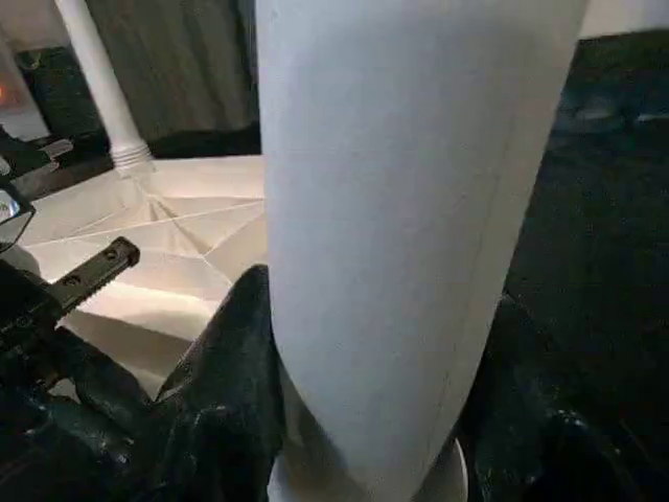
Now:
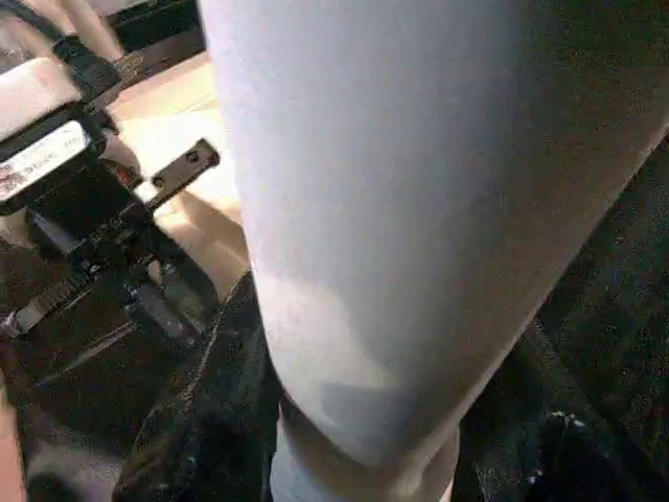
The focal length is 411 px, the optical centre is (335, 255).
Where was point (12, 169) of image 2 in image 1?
out of view
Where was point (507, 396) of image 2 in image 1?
on the gripper
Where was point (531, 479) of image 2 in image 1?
on the gripper
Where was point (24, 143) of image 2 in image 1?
out of view
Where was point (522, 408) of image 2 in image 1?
on the gripper
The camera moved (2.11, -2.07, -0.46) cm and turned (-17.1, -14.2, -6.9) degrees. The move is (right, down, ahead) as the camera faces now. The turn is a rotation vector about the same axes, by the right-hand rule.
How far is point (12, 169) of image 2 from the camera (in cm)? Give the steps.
Match in image 1: out of view, so can't triangulate
Estimated depth ≈ 13.9 cm
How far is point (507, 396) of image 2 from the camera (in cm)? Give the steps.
Match in image 1: it moves with the camera, so can't triangulate
Estimated depth ≈ 7.3 cm
